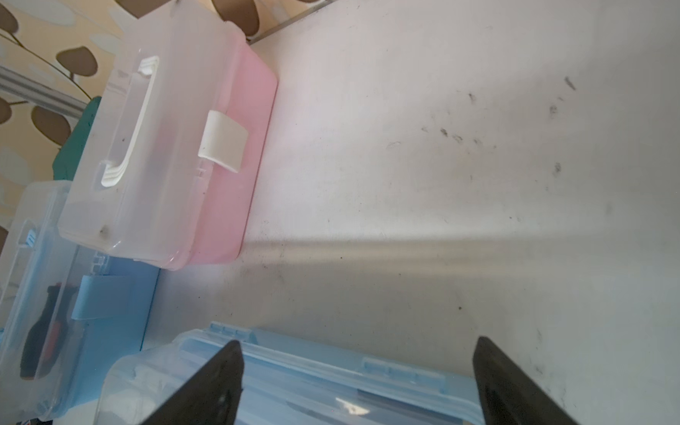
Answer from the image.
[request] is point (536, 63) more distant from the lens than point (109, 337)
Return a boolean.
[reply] False
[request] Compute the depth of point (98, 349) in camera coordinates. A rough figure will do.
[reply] Point (98, 349) sits about 14 in away.
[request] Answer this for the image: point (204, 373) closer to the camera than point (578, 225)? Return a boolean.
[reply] True
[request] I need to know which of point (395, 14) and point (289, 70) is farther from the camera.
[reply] I'd go with point (289, 70).
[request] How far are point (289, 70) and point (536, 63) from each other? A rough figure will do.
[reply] That's roughly 11 in.
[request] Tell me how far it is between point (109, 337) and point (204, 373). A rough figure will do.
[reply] 16 in or so.
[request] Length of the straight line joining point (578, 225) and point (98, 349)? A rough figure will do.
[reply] They're about 21 in apart.
